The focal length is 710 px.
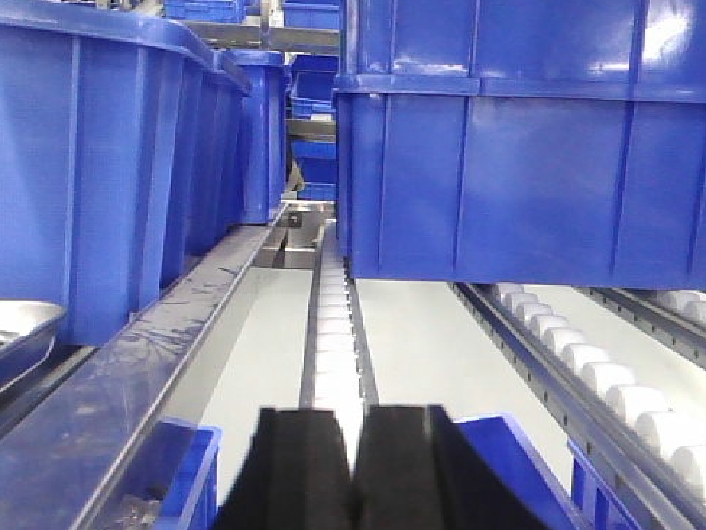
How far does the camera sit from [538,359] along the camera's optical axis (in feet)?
1.59

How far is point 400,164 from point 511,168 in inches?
3.62

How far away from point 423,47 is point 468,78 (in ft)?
0.15

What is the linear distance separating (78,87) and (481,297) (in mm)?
384

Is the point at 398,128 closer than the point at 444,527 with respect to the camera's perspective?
No

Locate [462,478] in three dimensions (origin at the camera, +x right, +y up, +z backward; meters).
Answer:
(0.014, -0.027, -0.094)

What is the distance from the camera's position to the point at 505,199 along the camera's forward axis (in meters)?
0.61

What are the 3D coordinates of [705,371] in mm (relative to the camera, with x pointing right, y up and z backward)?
(268, -81, -567)

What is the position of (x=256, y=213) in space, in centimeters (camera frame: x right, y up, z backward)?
(-11.5, 6.1, -86.4)

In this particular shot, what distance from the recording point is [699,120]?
0.59m

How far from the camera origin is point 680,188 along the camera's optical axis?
1.999 feet

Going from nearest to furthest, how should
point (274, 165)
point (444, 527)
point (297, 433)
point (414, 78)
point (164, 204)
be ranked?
point (444, 527)
point (297, 433)
point (164, 204)
point (414, 78)
point (274, 165)

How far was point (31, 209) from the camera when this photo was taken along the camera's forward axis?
0.36 meters

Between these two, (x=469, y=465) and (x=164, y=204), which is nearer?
(x=469, y=465)

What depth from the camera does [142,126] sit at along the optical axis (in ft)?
1.21

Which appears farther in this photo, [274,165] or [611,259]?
[274,165]

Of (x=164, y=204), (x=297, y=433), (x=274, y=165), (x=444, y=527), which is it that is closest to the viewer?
(x=444, y=527)

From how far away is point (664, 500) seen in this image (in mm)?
309

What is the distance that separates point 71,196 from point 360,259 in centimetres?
30.2

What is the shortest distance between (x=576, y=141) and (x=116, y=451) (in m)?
0.48

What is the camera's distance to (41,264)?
14.63 inches

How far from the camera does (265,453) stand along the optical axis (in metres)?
0.10

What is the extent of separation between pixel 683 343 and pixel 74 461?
512 millimetres
